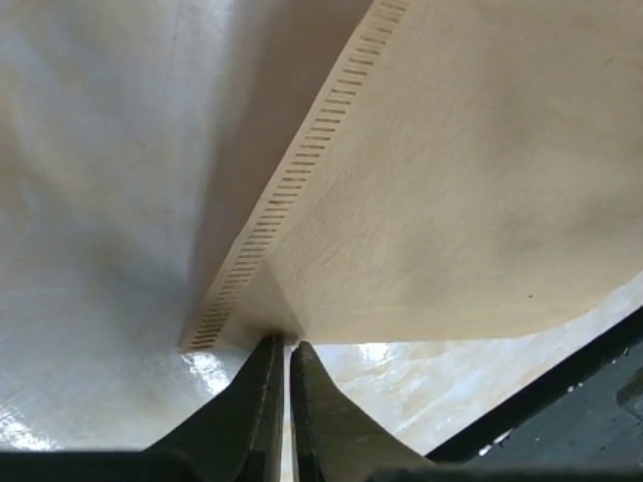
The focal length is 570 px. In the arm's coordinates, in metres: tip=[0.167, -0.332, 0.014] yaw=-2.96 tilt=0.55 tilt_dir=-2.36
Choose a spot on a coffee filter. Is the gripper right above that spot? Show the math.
Coffee filter: at (492, 150)
Spot straight below the gripper: (277, 347)
Gap right in the image ≈ 0.044 m
Gap up in the image ≈ 0.053 m
Image right, in the arm's axes = (cos(yaw), sin(yaw)) = (cos(-2.96), sin(-2.96)) = (-0.984, -0.181)
Image up, in the arm's axes = (-sin(yaw), cos(yaw)) = (0.181, -0.984)
Move = gap right × image right + gap up × image up = 0.044 × (-0.984, -0.181) + 0.053 × (0.181, -0.984) = (-0.034, -0.060) m
Goal = tip + move = (0.167, -0.332) + (-0.034, -0.060) = (0.133, -0.392) m
Length of the move = √((-0.034)² + (-0.060)²) = 0.069 m
Lined up (within 0.02 m)? 0.069 ≥ 0.02, so no
